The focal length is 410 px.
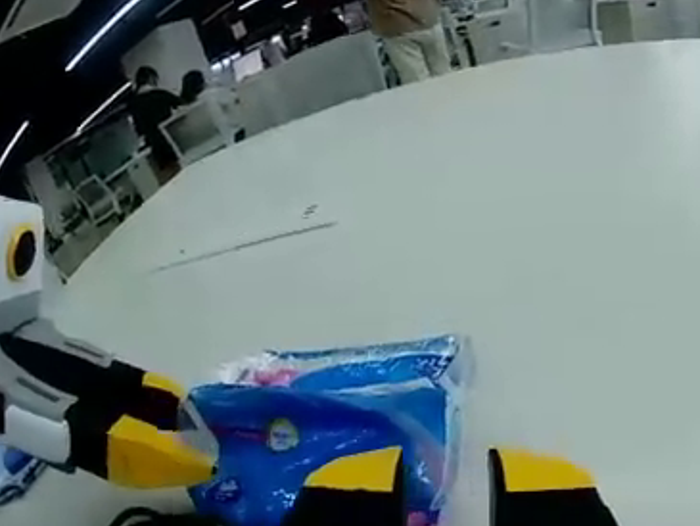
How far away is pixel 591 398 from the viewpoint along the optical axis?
0.137 metres

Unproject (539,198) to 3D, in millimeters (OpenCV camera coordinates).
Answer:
(137, -48, 269)

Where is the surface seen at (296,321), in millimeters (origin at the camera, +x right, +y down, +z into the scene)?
(-37, 39, 270)

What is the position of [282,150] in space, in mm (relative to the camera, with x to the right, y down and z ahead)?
(-131, -206, 731)

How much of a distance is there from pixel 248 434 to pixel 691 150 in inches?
14.93

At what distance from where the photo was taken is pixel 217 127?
2.799m

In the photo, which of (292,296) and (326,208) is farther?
(326,208)

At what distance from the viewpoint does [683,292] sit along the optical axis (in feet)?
0.491

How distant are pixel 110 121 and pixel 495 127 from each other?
5.468 m

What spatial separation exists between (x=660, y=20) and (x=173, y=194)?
124.39 inches

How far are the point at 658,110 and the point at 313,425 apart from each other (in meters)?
0.440

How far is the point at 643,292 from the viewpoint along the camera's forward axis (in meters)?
0.164

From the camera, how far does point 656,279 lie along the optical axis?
16.5 cm

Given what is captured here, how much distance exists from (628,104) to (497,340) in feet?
1.196

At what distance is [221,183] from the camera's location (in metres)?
0.724

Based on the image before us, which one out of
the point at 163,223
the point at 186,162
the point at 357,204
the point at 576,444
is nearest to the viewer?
the point at 576,444

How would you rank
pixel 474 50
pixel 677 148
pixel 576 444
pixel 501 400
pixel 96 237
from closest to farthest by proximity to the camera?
1. pixel 576 444
2. pixel 501 400
3. pixel 677 148
4. pixel 474 50
5. pixel 96 237

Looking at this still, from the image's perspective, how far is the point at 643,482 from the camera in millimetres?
99

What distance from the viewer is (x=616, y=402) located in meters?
0.130

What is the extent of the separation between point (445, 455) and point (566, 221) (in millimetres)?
180

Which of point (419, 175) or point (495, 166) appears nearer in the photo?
point (495, 166)

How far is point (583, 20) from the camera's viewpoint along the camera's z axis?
1.704m

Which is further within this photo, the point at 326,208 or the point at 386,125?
the point at 386,125
